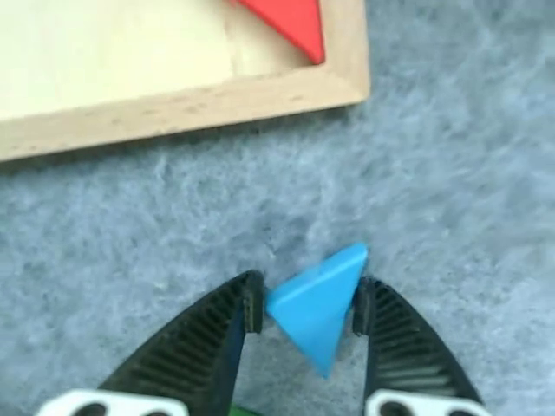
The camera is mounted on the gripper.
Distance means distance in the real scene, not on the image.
The distance from the spot at (256,275) to the spot at (161,224) is 3.1 cm.
The camera sees the spot at (161,224) at a depth of 11.2 cm.
The distance from the camera to the spot at (256,275) is 11.4 cm.
Relative to the camera, the spot at (112,342) sits at a depth of 12.9 cm.
In this image, the depth of the spot at (381,151) is roughly 10.2 cm.
The z-distance from the camera to the spot at (516,219) is 10.8 cm.
Between the spot at (465,26) and the spot at (274,328), the nearer to the camera turns out to be the spot at (465,26).
In the real scene, the spot at (465,26) and the spot at (516,219) are separated by 5.3 cm, point to point.
